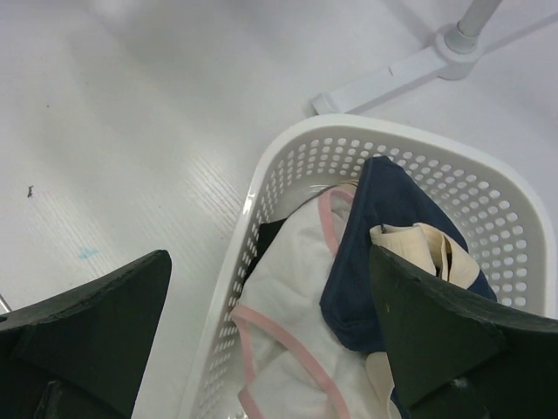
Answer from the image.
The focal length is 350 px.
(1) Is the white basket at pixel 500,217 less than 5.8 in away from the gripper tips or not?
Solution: no
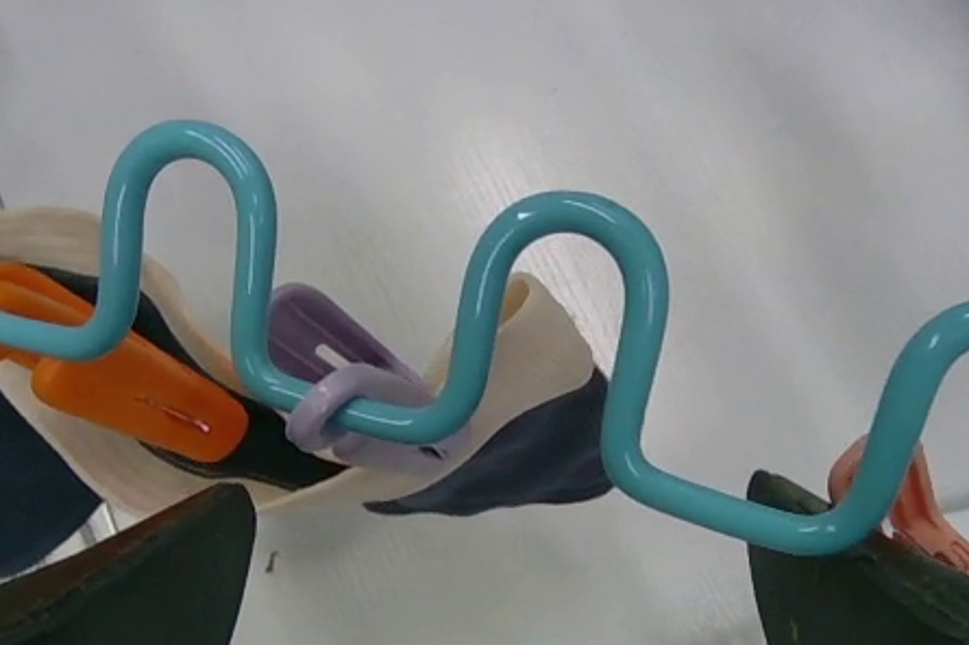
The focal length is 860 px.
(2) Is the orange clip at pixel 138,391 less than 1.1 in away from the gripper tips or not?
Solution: no
